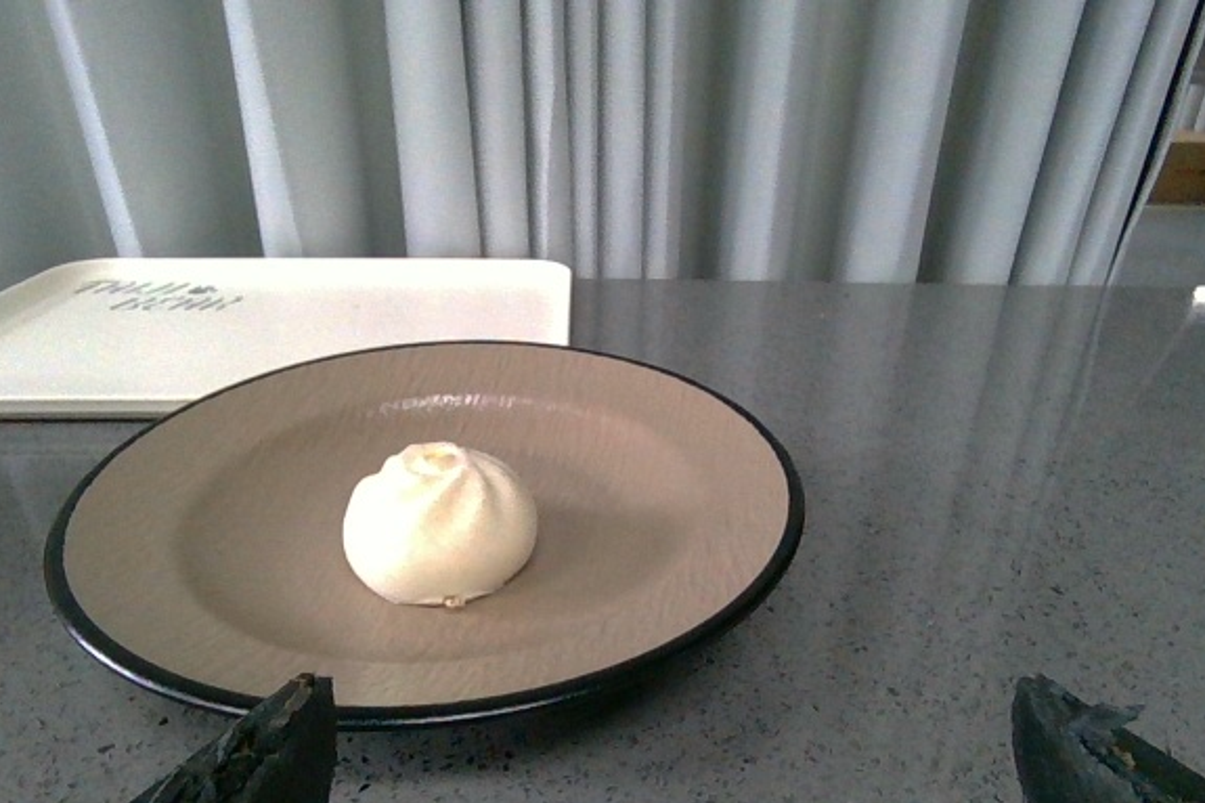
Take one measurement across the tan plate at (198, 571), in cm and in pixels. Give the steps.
Real size: about 21.0 cm
Edge pixels: (46, 572), (801, 496)
Size in pixels = sqrt((801 - 46)^2 + (572 - 496)^2) = 759 px
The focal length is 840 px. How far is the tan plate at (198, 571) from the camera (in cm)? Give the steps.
Depth = focal length * real size / size in pixels = 840 * 21.0 / 759 = 23.2 cm
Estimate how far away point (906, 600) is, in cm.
29.1
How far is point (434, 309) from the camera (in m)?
0.57
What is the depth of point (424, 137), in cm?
60.0
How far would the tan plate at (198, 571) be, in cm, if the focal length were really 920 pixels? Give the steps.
Depth = focal length * real size / size in pixels = 920 * 21.0 / 759 = 25.5 cm
